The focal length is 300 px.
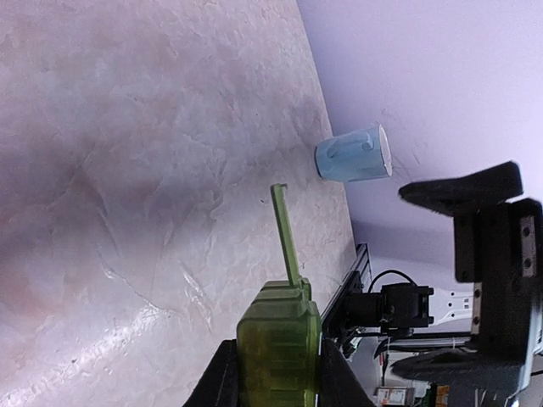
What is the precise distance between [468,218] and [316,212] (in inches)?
11.41

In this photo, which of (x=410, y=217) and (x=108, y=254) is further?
(x=410, y=217)

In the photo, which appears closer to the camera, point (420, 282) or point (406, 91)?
point (406, 91)

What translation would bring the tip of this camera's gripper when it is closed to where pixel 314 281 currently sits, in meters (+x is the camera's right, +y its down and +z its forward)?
(0.059, 0.060, 0.325)

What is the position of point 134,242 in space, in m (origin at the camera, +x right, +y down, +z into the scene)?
(-0.093, 0.026, 0.188)

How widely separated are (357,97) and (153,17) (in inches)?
19.14

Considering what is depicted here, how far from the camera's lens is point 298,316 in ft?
0.260

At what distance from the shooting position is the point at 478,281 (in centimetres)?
16.4

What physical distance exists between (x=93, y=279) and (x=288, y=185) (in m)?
0.273

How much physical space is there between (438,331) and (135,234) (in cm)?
75.5

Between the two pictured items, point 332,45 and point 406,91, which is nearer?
point 406,91

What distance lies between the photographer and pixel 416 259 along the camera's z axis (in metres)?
0.632

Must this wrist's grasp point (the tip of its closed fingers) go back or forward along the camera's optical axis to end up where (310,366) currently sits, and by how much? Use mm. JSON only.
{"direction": "back", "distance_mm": 20}

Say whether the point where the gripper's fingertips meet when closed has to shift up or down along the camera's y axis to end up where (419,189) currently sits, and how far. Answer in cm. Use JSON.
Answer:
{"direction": "up", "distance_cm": 5.8}

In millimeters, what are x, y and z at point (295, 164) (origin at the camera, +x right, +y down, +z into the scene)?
(32, -56, 414)

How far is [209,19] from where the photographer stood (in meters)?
0.280

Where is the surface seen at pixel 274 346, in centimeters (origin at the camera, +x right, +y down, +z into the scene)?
(0.1, 3.9, 7.6)

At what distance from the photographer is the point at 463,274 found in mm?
174

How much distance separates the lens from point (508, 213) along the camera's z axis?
0.489 feet

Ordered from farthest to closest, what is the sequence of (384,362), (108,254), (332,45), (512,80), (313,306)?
(384,362) > (332,45) > (512,80) > (108,254) > (313,306)

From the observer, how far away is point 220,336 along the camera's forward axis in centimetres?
24.4

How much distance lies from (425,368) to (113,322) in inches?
7.33

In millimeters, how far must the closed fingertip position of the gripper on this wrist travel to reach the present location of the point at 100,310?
125

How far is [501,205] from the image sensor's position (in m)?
0.154

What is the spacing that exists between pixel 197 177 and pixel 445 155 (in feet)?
1.717

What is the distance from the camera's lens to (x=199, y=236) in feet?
0.794

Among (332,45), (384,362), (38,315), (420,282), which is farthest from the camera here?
(384,362)
